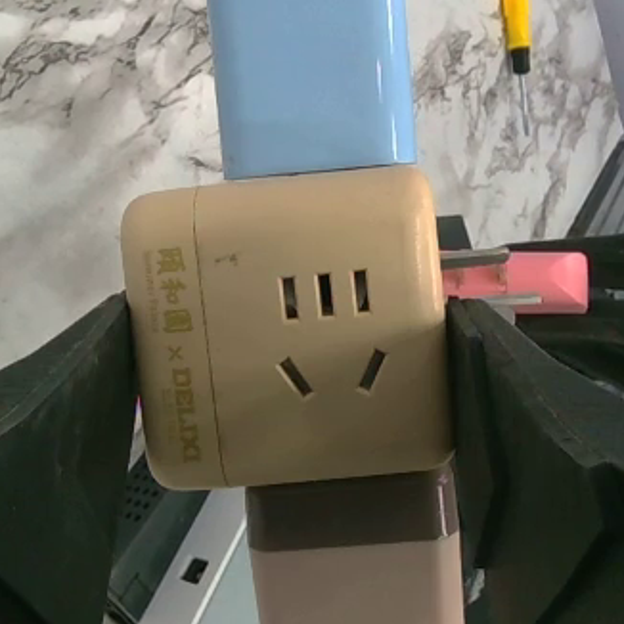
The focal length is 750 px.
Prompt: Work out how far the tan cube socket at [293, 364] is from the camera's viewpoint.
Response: about 13.3 cm

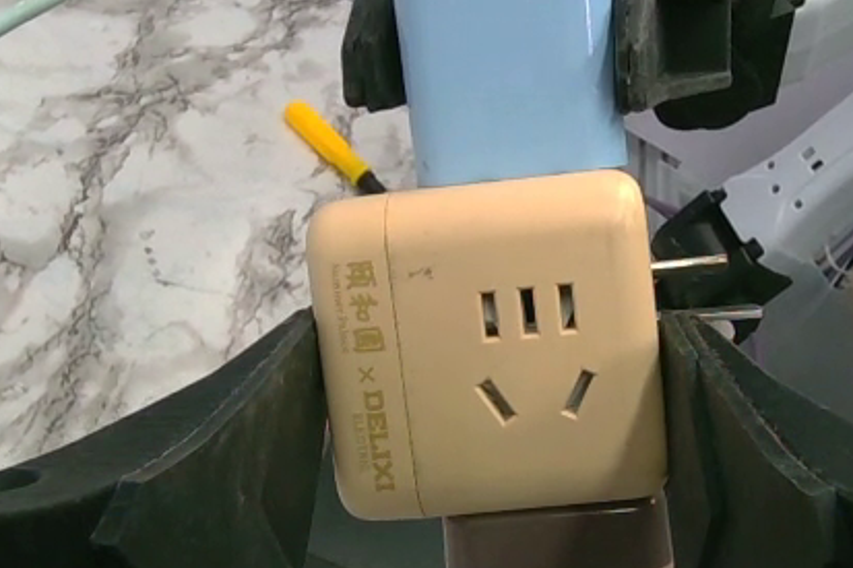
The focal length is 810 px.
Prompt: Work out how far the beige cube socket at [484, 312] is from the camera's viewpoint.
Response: about 13.3 cm

